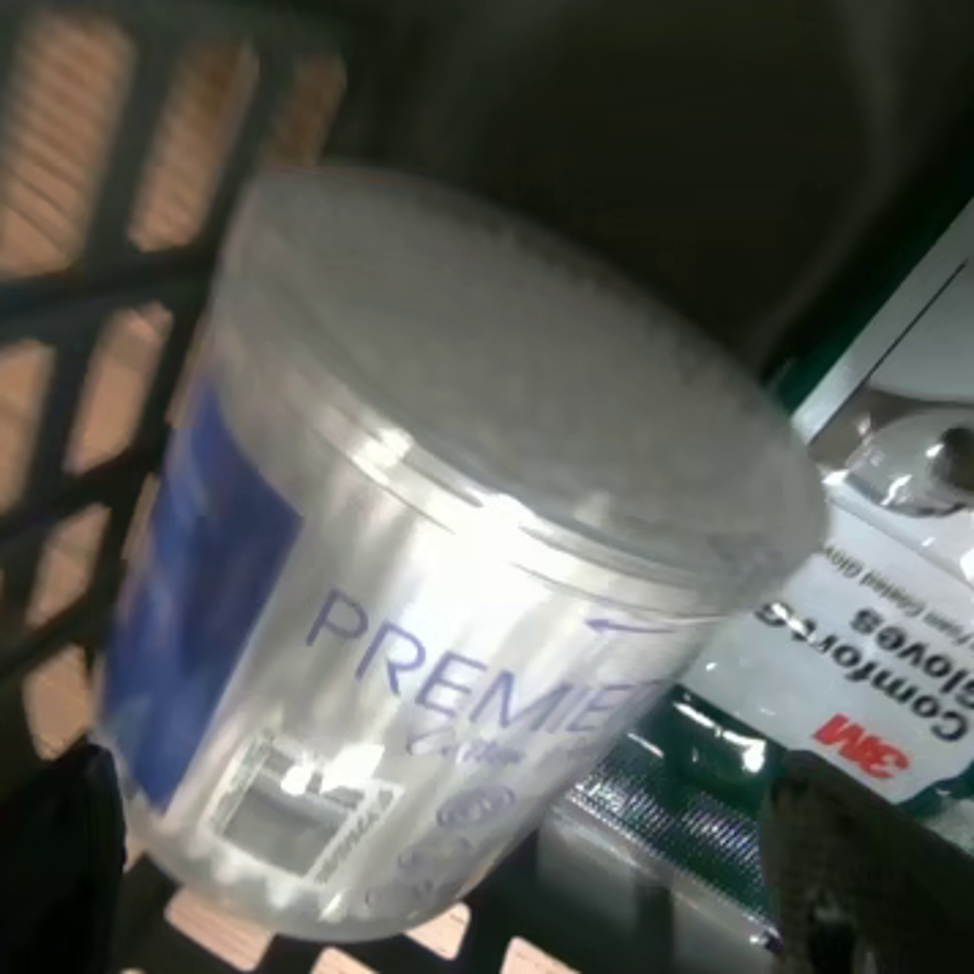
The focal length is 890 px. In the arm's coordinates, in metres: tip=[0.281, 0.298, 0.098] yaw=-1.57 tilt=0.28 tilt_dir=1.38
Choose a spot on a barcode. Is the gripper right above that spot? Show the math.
Barcode: at (290, 819)
Going straight down, the gripper lands at: (447, 759)
Gap right in the image ≈ -0.019 m
Gap up in the image ≈ -0.012 m
Image right, in the arm's axes = (cos(yaw), sin(yaw)) = (cos(-1.57), sin(-1.57)) = (0.001, -1.000)
Image up, in the arm's axes = (-sin(yaw), cos(yaw)) = (1.000, 0.001)
Move = gap right × image right + gap up × image up = -0.019 × (0.001, -1.000) + (-0.012) × (1.000, 0.001) = (-0.012, 0.019) m
Goal = tip + move = (0.281, 0.298) + (-0.012, 0.019) = (0.269, 0.317) m
Distance to move = √((-0.012)² + 0.019²) = 0.022 m
Lined up (within 0.02 m)? 0.022 ≥ 0.02, so no
